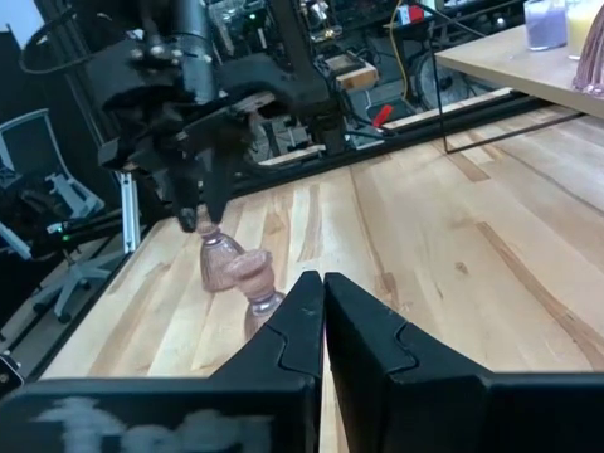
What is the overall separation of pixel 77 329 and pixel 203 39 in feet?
1.241

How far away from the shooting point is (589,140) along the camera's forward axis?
1.730ft

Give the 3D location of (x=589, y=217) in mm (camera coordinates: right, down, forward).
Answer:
(269, -9, 388)

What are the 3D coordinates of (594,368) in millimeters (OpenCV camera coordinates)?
(180, 87, 255)

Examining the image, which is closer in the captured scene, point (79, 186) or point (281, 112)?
point (281, 112)

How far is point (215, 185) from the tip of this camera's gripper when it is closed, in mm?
220

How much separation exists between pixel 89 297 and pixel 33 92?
7.023 ft

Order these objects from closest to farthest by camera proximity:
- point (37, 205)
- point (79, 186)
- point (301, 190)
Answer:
1. point (301, 190)
2. point (37, 205)
3. point (79, 186)

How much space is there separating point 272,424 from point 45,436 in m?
0.019

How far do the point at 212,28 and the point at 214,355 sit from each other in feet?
0.962

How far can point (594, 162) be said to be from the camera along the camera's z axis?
1.550 feet

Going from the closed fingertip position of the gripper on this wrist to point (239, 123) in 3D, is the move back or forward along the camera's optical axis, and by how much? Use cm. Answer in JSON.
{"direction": "forward", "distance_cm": 20.7}

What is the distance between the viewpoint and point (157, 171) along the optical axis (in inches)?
12.98

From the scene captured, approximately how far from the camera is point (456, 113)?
0.729m

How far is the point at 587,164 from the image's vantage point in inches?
18.68

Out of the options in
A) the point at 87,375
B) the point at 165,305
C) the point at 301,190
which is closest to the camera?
the point at 87,375

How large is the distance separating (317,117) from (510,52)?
0.333 meters

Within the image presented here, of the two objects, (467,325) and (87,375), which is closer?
(467,325)

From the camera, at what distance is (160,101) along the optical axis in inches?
12.10

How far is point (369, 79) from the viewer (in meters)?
1.646

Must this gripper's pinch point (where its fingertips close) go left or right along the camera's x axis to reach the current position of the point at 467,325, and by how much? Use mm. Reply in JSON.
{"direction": "right", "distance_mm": 119}

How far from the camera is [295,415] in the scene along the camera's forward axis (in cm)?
3.4

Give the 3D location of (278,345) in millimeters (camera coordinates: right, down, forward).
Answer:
(-4, 19, 67)

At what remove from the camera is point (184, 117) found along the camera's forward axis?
12.21 inches

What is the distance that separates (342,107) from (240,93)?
1.418ft

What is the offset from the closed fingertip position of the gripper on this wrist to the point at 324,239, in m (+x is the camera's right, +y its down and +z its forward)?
(0.019, -0.002, 0.399)

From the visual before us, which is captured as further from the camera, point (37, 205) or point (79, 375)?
point (37, 205)
